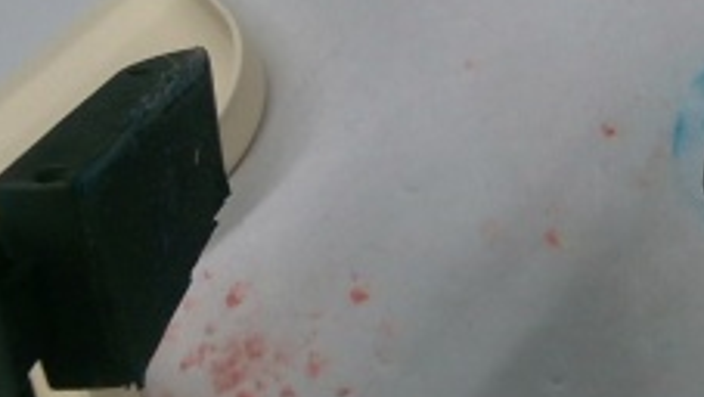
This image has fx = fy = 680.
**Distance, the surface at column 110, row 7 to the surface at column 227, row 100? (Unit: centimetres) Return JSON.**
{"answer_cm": 9.0}

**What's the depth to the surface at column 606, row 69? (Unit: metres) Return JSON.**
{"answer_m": 0.157}

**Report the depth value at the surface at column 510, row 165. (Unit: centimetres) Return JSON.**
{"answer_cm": 15.6}

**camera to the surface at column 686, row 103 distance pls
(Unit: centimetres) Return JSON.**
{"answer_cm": 14.5}

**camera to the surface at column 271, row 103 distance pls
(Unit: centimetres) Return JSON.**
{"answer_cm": 19.3}

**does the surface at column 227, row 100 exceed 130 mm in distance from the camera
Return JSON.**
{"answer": true}

